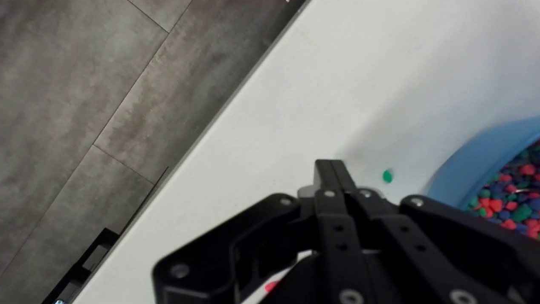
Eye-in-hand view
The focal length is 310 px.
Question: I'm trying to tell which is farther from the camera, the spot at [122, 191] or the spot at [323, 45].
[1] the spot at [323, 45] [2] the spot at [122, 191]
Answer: 2

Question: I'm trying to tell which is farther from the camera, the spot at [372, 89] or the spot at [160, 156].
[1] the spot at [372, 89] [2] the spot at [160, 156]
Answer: 2

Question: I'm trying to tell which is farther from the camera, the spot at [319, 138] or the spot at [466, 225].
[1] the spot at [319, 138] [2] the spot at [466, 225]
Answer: 1

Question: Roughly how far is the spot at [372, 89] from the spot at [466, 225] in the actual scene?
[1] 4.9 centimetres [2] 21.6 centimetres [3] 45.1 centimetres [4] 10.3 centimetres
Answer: 4

